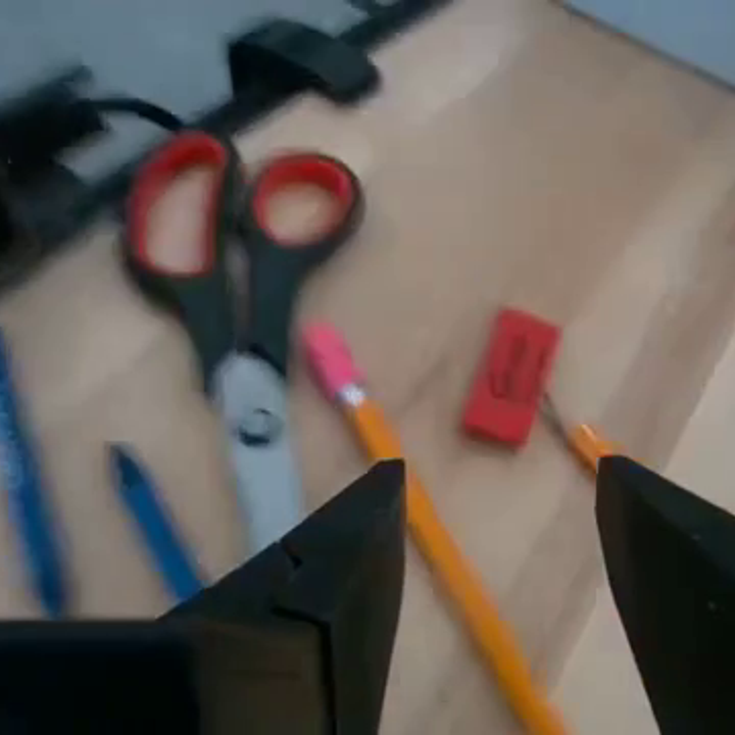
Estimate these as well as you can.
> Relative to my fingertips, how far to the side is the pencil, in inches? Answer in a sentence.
To line the gripper up with the pencil, it needs to move 0.5 inches left.
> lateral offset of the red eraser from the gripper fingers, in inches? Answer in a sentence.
Lining my fingers up with the red eraser takes a sideways move of 0.4 inches right.
